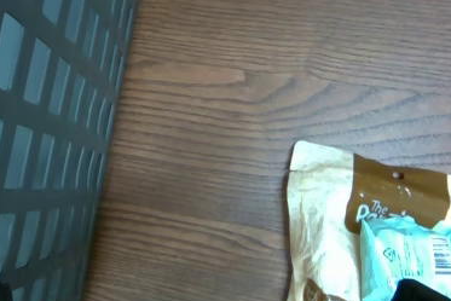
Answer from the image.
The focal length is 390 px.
On screen, must the snack pouch at pixel (410, 250) move down or up to reach the tan snack bag at pixel (348, 189)?
A. up B. down
A

The gripper should line up with the snack pouch at pixel (410, 250); which way should it move sideways?
A. left B. right
B

In this image, should the gripper shift left or right to widen the gap between itself and the tan snack bag at pixel (348, 189)?
A. right B. left
B

Would the fingertips stop short of being level with the snack pouch at pixel (410, 250) if the gripper moved 51 mm the way it points?
A. Yes B. No
A

